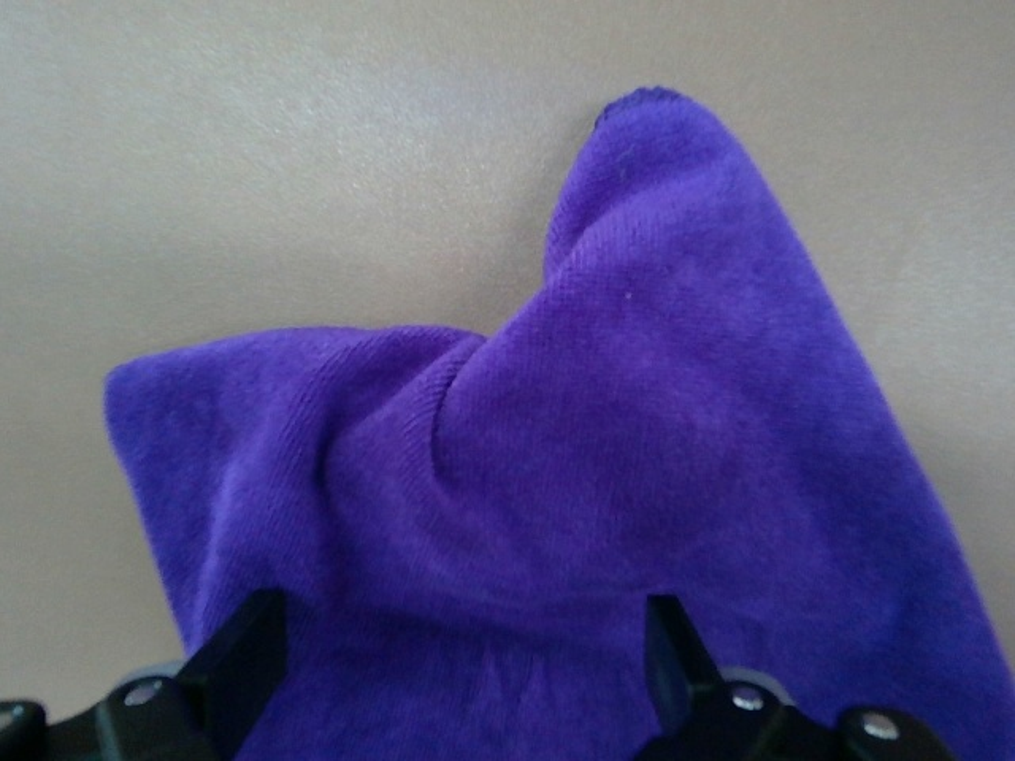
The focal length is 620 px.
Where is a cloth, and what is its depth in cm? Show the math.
Pixel: (467, 503)
Edge pixels: (258, 724), (881, 395)
Size in the image = sqrt((881 - 258)^2 + (724 - 395)^2) = 705 px
Actual size: about 16.0 cm
Distance = focal length * actual size / size in the image = 620 * 16.0 / 705 = 14.1 cm
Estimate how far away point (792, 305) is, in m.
0.129
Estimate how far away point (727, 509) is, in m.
0.137
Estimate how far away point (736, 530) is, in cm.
13.8
